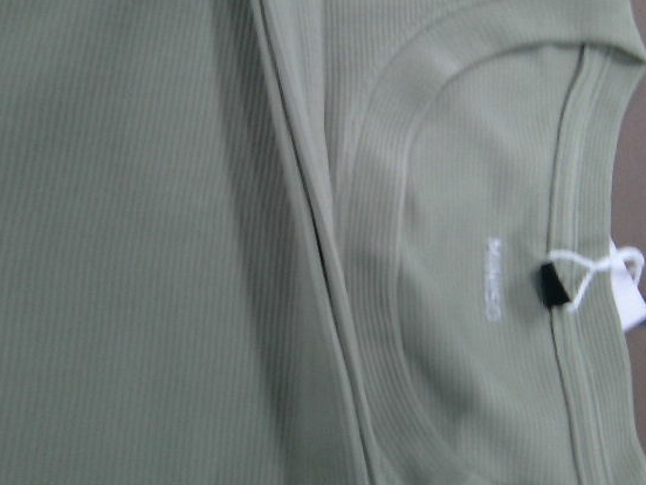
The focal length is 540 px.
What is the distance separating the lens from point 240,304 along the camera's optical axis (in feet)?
0.524

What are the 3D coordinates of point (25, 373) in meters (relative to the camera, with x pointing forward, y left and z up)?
(0.144, 0.079, -0.035)

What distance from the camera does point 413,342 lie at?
166 millimetres

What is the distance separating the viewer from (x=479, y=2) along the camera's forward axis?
18.7cm

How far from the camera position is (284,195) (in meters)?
0.164

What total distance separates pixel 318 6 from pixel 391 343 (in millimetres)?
110

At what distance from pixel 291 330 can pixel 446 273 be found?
5.3cm

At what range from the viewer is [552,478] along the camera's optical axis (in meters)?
0.175

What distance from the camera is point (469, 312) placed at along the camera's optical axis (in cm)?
17.5

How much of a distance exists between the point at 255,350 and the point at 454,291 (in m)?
0.066

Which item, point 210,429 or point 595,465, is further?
point 595,465

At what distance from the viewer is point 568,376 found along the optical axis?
183 mm

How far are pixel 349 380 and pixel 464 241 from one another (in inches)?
2.33

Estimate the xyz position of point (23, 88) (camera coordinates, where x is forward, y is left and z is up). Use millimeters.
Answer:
(148, 83, 43)

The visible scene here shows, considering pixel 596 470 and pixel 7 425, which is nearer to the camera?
pixel 7 425

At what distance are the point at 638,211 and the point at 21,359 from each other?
206 millimetres

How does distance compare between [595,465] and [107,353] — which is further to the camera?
[595,465]

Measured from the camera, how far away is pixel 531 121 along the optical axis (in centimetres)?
19.0

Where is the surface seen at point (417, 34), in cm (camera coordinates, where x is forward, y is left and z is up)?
(18.0, -3.1, 6.9)

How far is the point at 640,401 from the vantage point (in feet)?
0.621

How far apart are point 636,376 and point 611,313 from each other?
23mm
